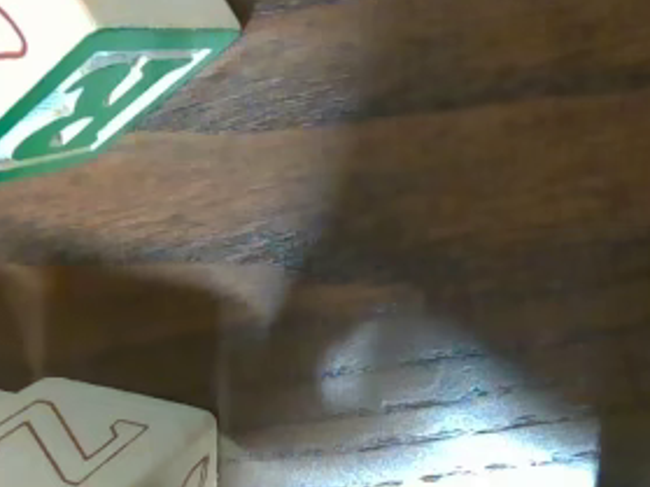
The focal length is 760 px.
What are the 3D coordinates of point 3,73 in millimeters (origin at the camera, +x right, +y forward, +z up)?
(-28, 70, 15)

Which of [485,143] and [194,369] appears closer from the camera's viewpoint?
[485,143]

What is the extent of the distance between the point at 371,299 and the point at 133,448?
3.6cm

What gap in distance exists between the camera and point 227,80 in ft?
0.314

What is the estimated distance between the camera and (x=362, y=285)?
96mm

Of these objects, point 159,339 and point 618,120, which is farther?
point 159,339

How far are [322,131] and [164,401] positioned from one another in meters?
0.047

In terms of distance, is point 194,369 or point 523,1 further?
point 194,369

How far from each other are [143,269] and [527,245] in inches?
2.09

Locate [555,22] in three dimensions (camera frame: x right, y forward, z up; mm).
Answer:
(25, 80, 24)

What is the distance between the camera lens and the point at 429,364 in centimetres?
9.6

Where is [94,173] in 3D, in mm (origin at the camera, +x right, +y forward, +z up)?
(-31, 106, 9)

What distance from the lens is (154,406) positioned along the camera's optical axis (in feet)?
0.359

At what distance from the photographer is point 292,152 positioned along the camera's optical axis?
9.5 cm

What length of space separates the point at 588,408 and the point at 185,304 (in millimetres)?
55

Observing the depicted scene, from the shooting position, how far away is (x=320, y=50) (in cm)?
9.1

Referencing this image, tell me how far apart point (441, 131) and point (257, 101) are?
2.3cm

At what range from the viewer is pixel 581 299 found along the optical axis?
0.284 ft

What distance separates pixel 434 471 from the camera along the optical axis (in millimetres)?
99

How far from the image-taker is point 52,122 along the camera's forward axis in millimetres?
82
